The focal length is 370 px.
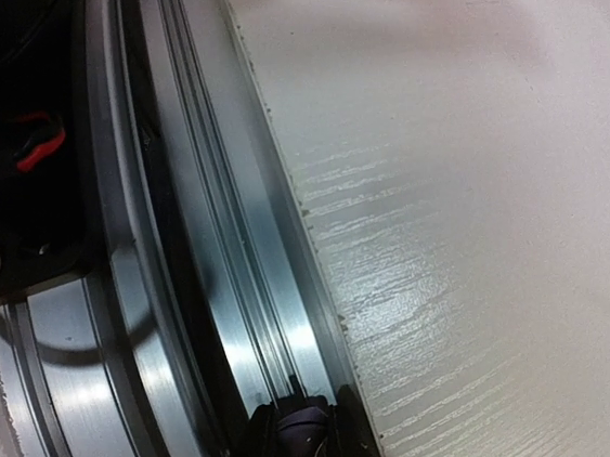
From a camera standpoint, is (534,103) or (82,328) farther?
(534,103)

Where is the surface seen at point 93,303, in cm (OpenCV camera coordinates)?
(-5.6, 2.0, 8.5)

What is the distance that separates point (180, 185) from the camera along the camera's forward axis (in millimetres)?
104

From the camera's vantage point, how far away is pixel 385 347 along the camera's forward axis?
0.296ft

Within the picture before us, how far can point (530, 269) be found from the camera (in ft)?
0.326

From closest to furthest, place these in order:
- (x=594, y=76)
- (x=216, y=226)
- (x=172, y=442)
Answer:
(x=172, y=442) < (x=216, y=226) < (x=594, y=76)

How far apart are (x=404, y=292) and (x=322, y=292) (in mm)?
22

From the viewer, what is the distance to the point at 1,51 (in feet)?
0.260

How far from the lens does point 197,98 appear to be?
0.110 meters

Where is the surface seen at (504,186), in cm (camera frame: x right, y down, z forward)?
(6.3, -1.3, 10.5)

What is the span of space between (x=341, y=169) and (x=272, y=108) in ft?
0.088

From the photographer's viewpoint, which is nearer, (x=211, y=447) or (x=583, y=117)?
(x=211, y=447)

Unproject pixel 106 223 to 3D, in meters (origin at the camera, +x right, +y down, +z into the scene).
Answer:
(-0.054, -0.001, 0.090)

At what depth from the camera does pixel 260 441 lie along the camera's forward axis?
2.87 inches

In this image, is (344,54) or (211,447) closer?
(211,447)

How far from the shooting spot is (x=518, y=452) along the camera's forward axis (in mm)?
86

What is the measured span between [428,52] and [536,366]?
109 mm

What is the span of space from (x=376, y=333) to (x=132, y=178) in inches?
3.23

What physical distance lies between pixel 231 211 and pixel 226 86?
4.2 centimetres

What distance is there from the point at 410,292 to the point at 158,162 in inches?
3.25

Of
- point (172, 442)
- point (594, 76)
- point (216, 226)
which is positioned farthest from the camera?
point (594, 76)

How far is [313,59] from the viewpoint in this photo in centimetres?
10.9

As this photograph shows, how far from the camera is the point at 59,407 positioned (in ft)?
0.252
